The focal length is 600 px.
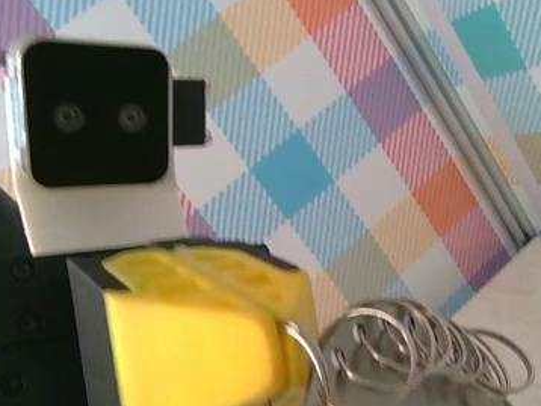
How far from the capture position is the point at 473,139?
871 millimetres

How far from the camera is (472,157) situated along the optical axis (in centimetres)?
88.0

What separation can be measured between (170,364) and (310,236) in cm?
71.1

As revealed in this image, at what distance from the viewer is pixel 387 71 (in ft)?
2.797

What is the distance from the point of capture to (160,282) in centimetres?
13.6

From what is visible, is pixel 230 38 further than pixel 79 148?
Yes

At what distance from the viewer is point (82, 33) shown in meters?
0.733

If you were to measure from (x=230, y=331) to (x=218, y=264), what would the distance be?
0.042m

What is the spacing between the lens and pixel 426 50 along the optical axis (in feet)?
2.753

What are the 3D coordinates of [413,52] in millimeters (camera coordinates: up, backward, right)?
(210, -840, 200)

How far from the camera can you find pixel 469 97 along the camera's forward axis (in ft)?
2.754

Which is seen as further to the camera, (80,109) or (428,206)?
(428,206)

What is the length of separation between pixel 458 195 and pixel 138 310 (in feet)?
2.753

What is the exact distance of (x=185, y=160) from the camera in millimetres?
770

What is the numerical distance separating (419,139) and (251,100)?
0.258 metres

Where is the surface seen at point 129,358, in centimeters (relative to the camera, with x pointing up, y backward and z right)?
(-3.2, -12.0, -2.9)
